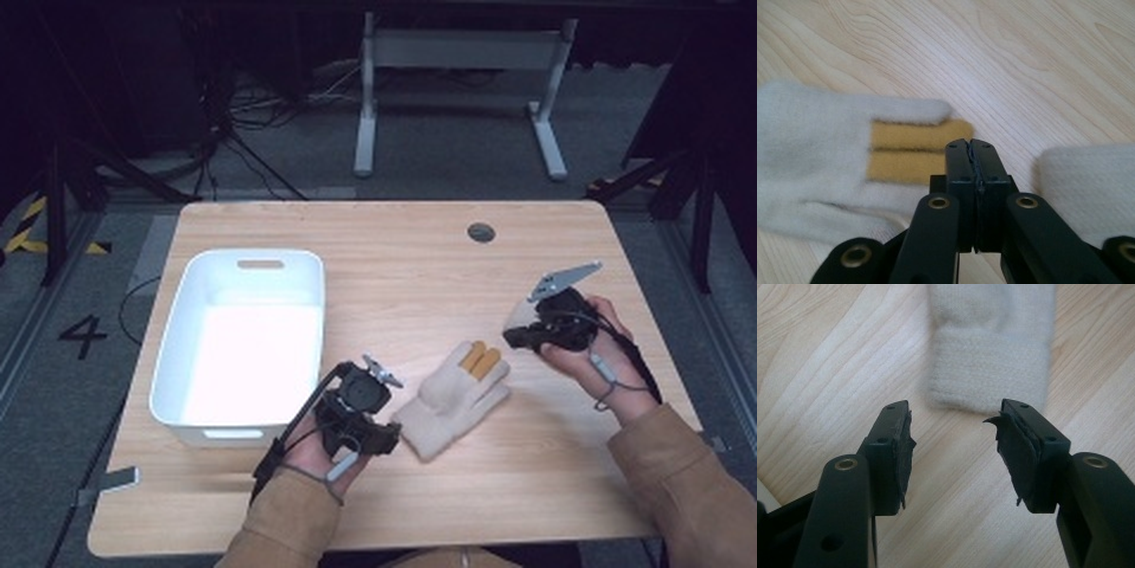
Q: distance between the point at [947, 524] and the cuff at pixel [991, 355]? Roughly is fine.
Close to 11 centimeters.
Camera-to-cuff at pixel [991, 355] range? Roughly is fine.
18 centimeters or so.
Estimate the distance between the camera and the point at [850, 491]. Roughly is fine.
Depth: 6 centimeters.
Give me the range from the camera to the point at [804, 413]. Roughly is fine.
I'd say 16 centimeters.
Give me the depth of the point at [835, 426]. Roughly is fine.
It's about 16 centimeters away.
